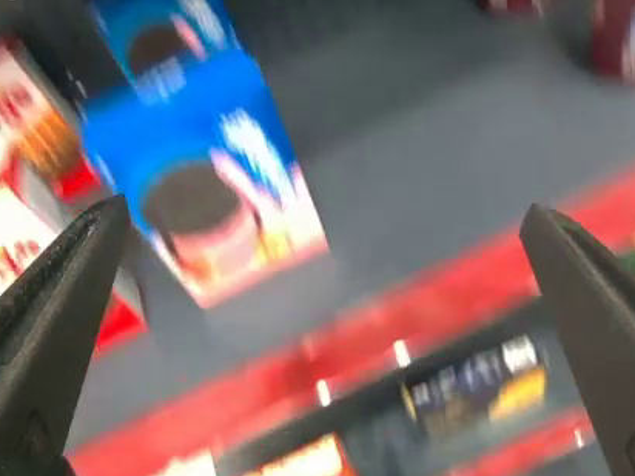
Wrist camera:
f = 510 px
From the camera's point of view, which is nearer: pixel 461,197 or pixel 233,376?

Pixel 233,376

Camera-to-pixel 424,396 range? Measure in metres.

Approximately 0.633 m

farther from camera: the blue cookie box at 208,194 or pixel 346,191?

Pixel 346,191

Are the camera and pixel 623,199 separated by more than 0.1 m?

Yes

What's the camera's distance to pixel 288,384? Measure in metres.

Approximately 0.308 m

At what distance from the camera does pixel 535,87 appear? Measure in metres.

Approximately 0.391 m

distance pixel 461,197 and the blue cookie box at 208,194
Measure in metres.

Approximately 0.166 m

